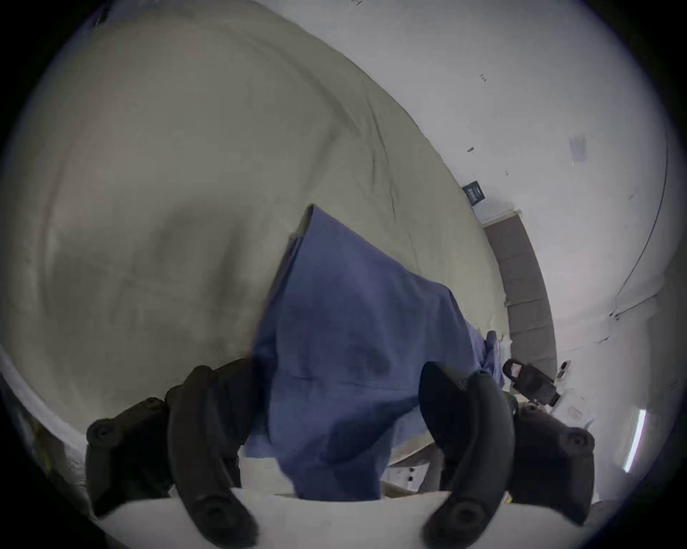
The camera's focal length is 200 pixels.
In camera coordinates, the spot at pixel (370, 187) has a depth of 22 centimetres.
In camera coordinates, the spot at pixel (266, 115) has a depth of 14 centimetres.
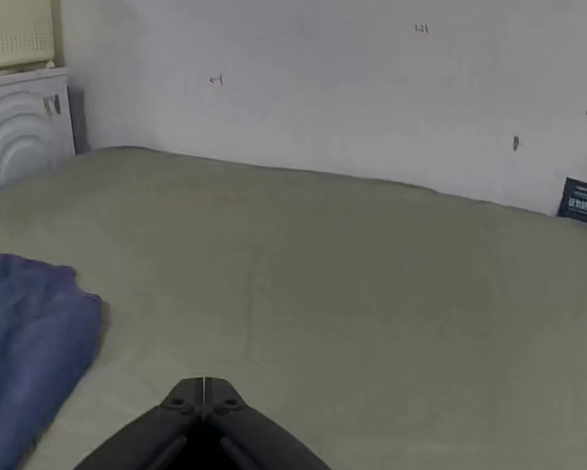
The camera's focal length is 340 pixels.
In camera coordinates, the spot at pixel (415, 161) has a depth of 100 centimetres.
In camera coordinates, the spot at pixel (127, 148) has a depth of 111 centimetres.
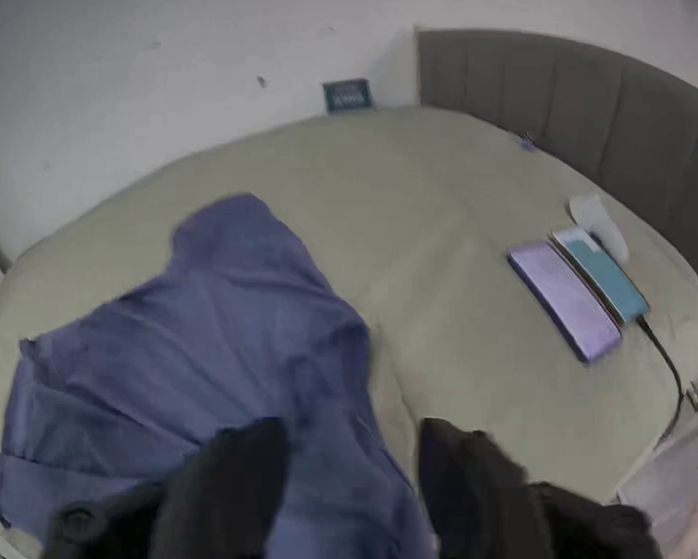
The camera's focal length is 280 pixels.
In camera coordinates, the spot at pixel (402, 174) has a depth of 47 centimetres.
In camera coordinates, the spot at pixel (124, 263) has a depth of 41 centimetres.
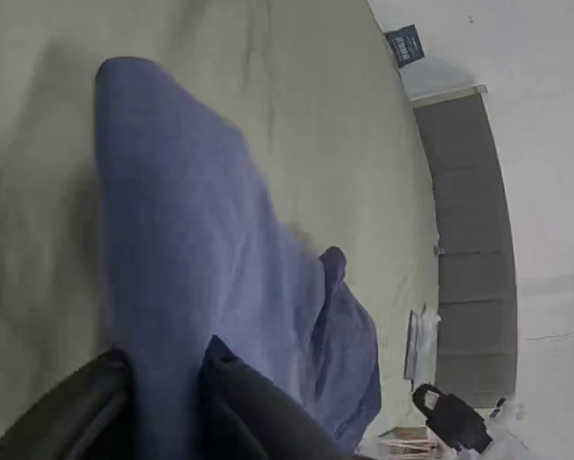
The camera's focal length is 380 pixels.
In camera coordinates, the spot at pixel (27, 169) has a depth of 11 centimetres.
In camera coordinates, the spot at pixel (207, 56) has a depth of 22 centimetres.
